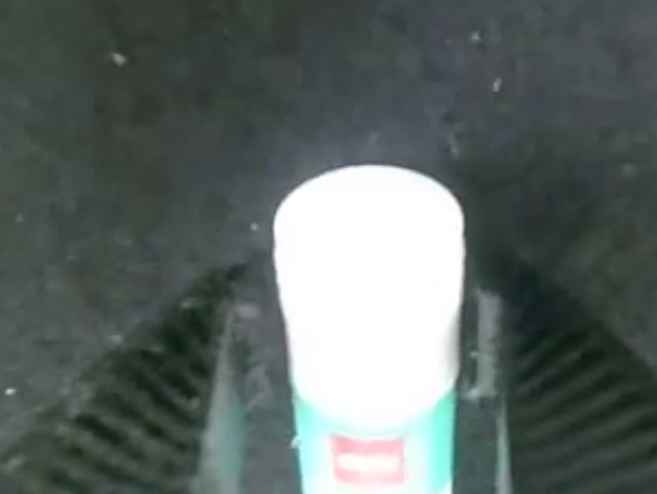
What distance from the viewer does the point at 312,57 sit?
4.31 inches

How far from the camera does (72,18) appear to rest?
4.38 inches

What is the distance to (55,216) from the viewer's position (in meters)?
0.128

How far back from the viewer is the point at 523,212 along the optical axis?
11.7cm

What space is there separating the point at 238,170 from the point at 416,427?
38 mm

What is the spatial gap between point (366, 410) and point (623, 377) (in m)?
0.030

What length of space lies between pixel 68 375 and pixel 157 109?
0.047 m

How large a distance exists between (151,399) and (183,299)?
19 mm

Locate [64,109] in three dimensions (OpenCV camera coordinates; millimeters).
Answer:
(-31, -16, 119)

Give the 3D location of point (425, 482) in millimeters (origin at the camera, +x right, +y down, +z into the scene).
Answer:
(12, 29, 127)

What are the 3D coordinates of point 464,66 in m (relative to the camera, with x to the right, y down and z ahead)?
(0.015, -0.020, 0.107)

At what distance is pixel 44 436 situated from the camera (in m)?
0.102

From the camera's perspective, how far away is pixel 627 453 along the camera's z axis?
9.4 centimetres

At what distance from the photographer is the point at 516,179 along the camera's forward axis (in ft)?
0.377

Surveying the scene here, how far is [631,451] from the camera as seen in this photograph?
0.094 meters

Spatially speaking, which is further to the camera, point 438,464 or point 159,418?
point 438,464

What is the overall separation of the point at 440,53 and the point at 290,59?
0.056 ft

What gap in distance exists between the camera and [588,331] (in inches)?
4.34

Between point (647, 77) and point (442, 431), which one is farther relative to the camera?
point (442, 431)
